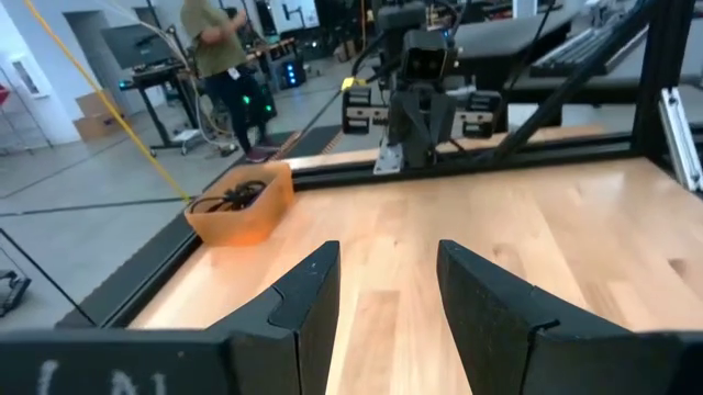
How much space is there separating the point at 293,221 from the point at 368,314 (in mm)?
266

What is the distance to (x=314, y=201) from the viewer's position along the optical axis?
656 mm

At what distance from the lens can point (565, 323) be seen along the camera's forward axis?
0.06 m

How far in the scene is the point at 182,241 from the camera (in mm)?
581

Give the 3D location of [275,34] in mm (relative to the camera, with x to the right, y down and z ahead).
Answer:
(-1216, -2556, 5437)

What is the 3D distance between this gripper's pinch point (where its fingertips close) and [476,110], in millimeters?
354

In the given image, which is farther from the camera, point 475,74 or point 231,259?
point 475,74

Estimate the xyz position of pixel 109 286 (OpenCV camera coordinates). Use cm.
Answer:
(-141.9, 50.0, 203.9)

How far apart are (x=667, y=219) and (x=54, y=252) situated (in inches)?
134.20

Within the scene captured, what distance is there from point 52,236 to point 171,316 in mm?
3300

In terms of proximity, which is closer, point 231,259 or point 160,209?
point 231,259

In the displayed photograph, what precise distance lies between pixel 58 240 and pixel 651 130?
3613mm

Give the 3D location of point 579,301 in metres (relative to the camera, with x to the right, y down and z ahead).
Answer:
(0.223, 0.100, 0.350)

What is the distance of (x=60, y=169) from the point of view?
4.61 meters

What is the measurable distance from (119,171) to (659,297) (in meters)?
4.78

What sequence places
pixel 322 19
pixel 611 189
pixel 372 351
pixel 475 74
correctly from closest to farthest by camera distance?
pixel 372 351
pixel 611 189
pixel 475 74
pixel 322 19

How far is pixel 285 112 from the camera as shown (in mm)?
5059

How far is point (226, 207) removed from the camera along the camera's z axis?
0.60 meters

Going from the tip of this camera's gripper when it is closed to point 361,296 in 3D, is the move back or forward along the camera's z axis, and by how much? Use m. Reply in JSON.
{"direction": "forward", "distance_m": 0.307}

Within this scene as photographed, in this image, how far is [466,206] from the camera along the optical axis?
0.54 meters

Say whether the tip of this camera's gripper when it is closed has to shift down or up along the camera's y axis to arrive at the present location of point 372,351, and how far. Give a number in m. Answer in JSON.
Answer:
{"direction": "down", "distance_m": 0.129}

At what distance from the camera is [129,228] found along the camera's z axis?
2713 millimetres

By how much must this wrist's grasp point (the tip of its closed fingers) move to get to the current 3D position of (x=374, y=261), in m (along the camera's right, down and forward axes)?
(0.016, 0.061, 0.361)

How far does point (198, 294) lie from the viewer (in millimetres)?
482

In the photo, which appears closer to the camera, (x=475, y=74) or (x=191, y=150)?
(x=475, y=74)

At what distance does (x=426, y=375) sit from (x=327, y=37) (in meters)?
6.17

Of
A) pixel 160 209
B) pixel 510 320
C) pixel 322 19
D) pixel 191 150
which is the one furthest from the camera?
pixel 322 19
